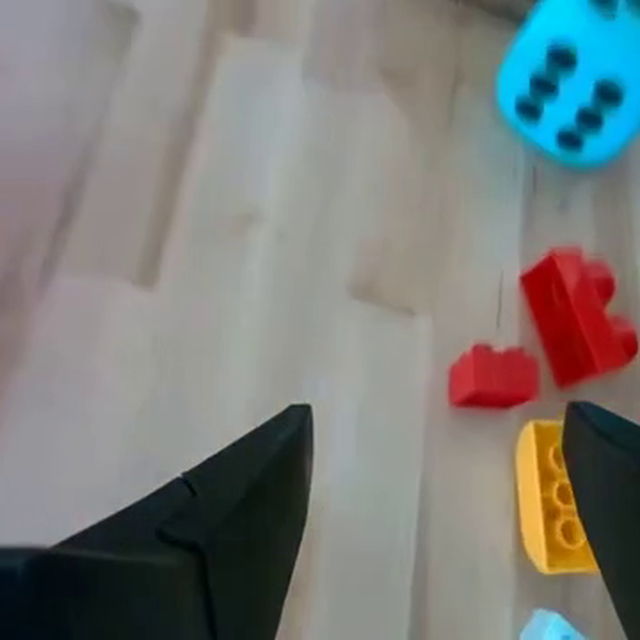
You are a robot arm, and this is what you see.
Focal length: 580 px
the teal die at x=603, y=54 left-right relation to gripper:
right
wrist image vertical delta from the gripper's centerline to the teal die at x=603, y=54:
up by 3 in
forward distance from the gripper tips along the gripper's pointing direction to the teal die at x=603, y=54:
8 in
